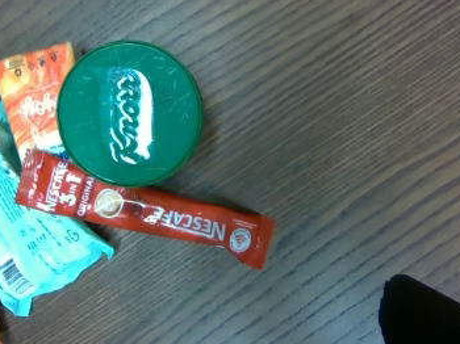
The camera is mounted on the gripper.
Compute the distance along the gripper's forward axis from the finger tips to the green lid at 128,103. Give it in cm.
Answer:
Looks like 10.8 cm.
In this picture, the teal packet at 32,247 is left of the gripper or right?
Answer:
The answer is left.
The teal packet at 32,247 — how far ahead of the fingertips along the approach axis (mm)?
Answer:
137 mm or so.
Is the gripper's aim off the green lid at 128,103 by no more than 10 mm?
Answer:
No.
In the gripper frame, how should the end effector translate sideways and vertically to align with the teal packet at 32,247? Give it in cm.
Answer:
Go 9.1 cm left and 9.8 cm down.
